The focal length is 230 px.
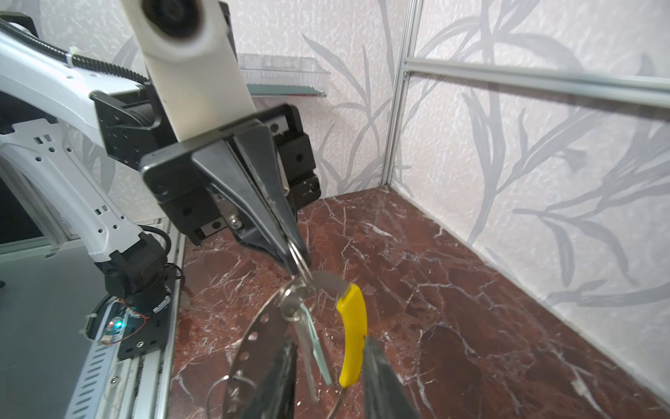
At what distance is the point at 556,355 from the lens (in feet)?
1.369

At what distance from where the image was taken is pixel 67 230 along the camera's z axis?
62.1 cm

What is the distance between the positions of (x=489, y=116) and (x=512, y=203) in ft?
0.665

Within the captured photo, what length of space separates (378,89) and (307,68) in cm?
26.5

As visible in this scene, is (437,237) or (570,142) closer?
(570,142)

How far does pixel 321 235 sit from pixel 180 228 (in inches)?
20.72

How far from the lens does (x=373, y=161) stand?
0.916 metres

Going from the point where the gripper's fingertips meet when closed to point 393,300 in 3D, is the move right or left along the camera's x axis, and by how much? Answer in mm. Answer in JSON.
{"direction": "right", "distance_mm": 144}

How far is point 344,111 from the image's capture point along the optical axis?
0.780 m

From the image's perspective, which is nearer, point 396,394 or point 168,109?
point 396,394

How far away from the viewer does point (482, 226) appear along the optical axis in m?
0.636

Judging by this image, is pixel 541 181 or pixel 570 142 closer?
pixel 570 142

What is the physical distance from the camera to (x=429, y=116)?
72.7 cm

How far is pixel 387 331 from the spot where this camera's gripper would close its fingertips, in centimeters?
40.5

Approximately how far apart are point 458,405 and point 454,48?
734mm

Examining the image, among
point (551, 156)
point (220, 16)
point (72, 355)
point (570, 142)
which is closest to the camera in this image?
point (220, 16)

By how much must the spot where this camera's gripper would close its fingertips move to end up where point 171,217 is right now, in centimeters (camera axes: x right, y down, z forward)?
(-9.5, -4.7, 5.2)

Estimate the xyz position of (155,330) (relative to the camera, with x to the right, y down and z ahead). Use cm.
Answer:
(-31.0, 20.3, 42.8)

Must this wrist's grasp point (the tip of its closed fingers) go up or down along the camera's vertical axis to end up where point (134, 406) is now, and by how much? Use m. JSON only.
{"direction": "down", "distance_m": 0.222}

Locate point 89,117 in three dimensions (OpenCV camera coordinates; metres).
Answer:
(-0.224, -0.083, 0.223)

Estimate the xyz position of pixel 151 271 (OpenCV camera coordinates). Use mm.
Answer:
(-305, 98, 411)

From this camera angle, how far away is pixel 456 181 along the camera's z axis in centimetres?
68.2

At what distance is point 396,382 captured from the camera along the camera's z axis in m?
0.068

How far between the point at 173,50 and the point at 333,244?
0.560m

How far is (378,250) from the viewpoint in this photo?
24.47 inches

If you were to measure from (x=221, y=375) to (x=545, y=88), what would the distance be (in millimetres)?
740

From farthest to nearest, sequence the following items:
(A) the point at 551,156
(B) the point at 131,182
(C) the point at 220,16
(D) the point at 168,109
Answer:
(B) the point at 131,182, (A) the point at 551,156, (D) the point at 168,109, (C) the point at 220,16
